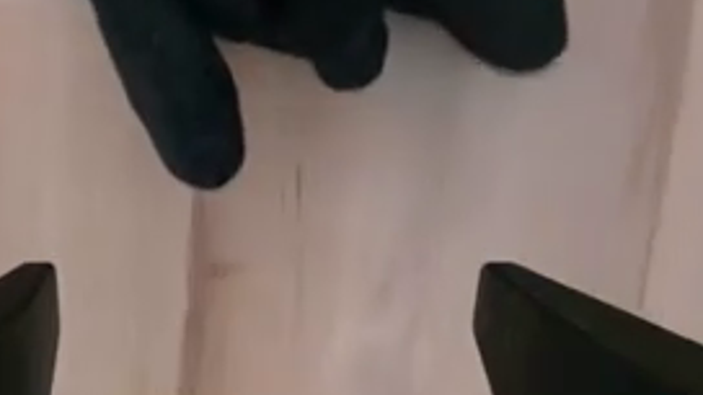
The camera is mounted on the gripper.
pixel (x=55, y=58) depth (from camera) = 24cm.
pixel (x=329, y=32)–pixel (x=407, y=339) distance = 11cm.
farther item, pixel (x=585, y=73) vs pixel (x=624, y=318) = Pixel (x=585, y=73).
